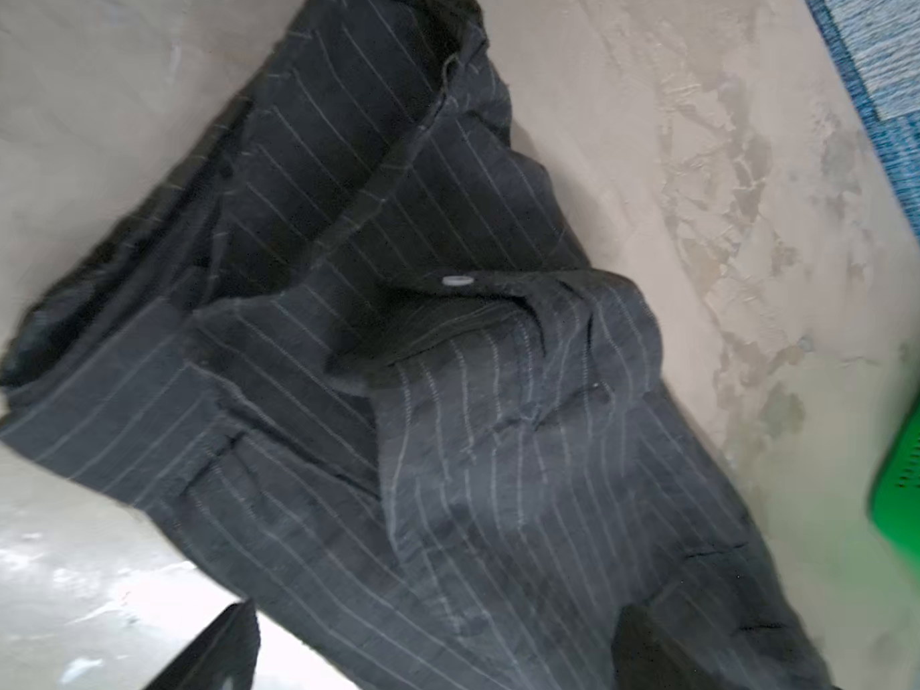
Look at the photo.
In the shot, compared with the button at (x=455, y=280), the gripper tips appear lower.
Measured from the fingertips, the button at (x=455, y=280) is 108 mm away.
